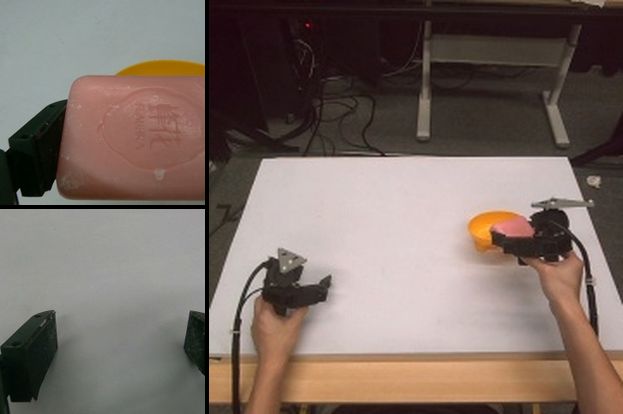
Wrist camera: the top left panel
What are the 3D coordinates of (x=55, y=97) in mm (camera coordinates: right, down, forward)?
(-63, -6, 271)

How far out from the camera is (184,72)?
160 mm

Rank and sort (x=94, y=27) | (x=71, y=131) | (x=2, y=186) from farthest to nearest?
(x=94, y=27) → (x=71, y=131) → (x=2, y=186)

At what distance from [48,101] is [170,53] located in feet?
0.586

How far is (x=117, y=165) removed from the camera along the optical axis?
0.226 ft

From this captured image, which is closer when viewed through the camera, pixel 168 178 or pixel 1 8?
pixel 168 178

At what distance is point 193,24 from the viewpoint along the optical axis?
0.259m

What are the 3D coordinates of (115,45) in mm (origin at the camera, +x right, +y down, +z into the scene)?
(21, -87, 288)

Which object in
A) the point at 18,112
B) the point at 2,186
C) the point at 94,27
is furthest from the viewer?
the point at 94,27

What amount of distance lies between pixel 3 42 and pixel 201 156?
42.5cm

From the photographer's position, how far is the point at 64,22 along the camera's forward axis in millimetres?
366

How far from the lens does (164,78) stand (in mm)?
80

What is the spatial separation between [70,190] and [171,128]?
0.044 metres

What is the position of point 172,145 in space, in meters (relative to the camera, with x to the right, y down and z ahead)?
(0.026, 0.016, 0.068)

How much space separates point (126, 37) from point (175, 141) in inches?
9.85

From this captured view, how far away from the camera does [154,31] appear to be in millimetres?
277

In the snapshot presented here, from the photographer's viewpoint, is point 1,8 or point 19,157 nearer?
point 19,157

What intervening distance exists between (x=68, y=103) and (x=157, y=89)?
0.127 ft

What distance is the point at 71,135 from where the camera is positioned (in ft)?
0.254

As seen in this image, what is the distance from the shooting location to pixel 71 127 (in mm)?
79

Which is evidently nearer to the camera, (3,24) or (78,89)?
(78,89)

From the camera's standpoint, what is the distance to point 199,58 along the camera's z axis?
224mm

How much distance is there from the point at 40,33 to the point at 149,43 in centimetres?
21.5
